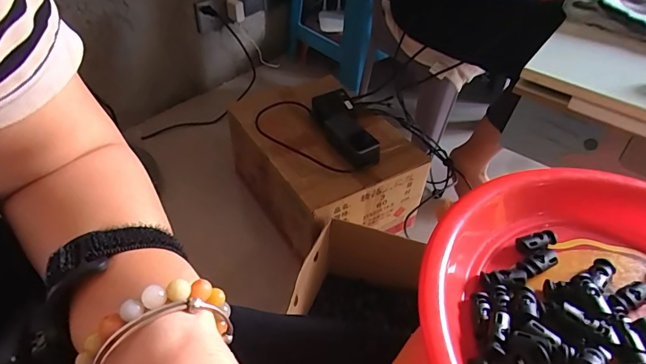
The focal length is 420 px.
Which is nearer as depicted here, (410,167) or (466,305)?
(466,305)

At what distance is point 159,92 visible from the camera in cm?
119.1

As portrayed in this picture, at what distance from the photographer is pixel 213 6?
3.779 ft

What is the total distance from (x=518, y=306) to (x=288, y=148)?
589mm

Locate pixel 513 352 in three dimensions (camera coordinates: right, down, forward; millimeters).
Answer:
(99, 89, 218)

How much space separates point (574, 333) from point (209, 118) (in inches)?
41.37

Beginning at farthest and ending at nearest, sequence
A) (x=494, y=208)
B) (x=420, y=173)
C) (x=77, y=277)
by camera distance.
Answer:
(x=420, y=173) > (x=494, y=208) > (x=77, y=277)

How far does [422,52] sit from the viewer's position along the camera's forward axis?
91.0 centimetres

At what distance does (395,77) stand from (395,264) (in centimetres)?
47.1

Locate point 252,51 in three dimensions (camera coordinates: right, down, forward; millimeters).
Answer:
(-227, -417, 1339)

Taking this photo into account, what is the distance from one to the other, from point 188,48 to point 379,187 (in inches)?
30.03

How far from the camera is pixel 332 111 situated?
0.891 m

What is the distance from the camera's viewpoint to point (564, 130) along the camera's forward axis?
0.523 metres

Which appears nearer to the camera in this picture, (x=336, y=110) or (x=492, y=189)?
(x=492, y=189)

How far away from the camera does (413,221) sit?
932 millimetres

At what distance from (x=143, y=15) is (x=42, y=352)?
1.027m

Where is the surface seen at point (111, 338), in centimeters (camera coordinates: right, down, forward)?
(-8.7, 6.5, 17.3)

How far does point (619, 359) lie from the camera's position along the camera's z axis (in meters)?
0.236

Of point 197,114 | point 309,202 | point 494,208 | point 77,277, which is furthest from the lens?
point 197,114

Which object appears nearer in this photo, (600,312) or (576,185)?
(600,312)

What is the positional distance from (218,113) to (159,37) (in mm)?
250

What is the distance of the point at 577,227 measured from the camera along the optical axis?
315 millimetres

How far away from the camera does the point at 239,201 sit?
112.1 cm
